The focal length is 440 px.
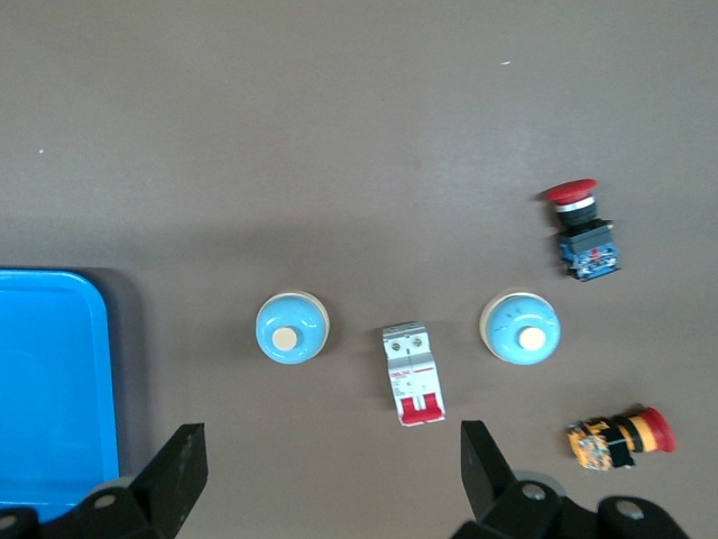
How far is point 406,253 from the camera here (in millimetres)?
381

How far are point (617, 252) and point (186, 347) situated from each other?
1.255 feet

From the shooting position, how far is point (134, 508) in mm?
101

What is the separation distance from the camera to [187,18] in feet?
1.18

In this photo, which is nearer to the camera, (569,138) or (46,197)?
(569,138)

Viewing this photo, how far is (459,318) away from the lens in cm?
38.8

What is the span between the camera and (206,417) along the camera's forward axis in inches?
16.19

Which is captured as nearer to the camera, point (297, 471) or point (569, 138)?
point (569, 138)

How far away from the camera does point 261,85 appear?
36.4 centimetres

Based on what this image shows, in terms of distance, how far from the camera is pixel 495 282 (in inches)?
15.05

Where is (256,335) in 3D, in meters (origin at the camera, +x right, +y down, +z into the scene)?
(-0.089, 0.054, 0.369)

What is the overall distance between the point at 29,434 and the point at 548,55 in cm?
58.0

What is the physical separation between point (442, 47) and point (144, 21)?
0.820 ft

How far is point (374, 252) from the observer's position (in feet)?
1.25

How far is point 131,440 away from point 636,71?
21.96 inches

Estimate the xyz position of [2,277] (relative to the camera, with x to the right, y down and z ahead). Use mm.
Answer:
(-302, 6, 362)

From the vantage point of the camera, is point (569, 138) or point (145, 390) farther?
point (145, 390)

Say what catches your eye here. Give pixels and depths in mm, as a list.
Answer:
- orange button (619, 438): 371 mm
- breaker (413, 374): 330 mm
- red push button (582, 229): 350 mm
